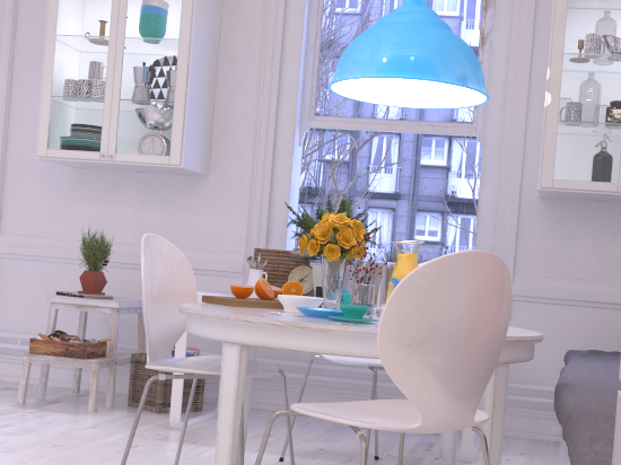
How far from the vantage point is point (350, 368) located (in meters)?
5.24

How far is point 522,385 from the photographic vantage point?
198 inches

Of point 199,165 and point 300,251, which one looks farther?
point 199,165

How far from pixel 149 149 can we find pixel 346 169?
376 cm

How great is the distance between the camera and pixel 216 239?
553 cm

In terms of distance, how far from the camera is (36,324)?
576 centimetres

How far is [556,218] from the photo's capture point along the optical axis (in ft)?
16.7

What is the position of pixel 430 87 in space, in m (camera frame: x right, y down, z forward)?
(0.45, -0.54, 3.78)

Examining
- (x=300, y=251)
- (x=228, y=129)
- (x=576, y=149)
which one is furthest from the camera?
(x=228, y=129)

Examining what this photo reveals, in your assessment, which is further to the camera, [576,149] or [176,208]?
[176,208]

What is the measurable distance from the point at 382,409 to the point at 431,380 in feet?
1.13

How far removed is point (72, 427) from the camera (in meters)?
4.39

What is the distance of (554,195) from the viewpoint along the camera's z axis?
498 cm

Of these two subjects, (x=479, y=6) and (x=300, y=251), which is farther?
(x=479, y=6)

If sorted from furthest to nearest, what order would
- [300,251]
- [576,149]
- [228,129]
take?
[228,129]
[576,149]
[300,251]

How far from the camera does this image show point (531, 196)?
5.13 m

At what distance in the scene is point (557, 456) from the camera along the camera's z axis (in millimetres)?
4519

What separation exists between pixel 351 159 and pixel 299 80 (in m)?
3.32

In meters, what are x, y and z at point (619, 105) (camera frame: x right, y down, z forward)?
(1.45, -0.60, 4.66)

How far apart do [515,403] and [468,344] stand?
3033 mm

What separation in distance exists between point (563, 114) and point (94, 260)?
2465mm

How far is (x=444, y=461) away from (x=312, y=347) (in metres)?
1.12

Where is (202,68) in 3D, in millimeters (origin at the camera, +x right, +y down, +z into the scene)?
(-565, -864, 5371)
